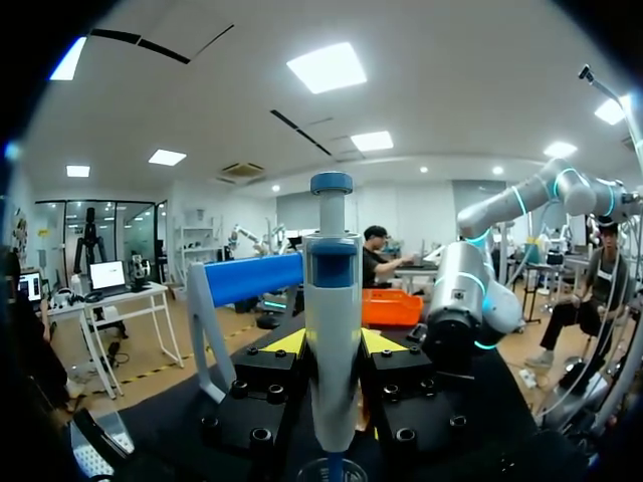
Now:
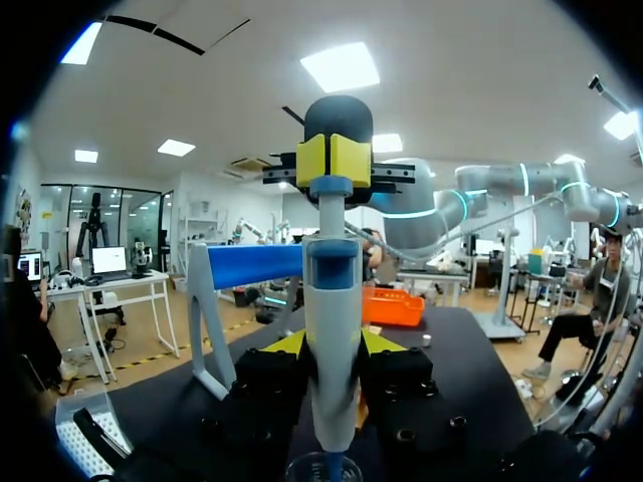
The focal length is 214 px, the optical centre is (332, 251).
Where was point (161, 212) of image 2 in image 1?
[156, 222]
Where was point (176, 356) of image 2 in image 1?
[180, 367]
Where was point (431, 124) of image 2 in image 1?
[420, 119]
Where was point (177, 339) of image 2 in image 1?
[180, 350]
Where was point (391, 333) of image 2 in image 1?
[390, 334]
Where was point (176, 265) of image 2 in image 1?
[174, 274]
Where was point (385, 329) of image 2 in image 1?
[384, 331]
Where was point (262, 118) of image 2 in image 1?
[251, 124]
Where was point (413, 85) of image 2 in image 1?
[400, 82]
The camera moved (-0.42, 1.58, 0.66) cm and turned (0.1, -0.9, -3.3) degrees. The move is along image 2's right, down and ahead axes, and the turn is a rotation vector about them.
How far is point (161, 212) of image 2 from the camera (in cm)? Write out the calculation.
Match in image 1: (156, 222)
Lens distortion: too large to triangulate
Depth: about 429.3 cm
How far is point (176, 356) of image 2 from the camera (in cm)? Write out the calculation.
Match in image 1: (180, 367)
Lens distortion: too large to triangulate
Depth: about 135.5 cm
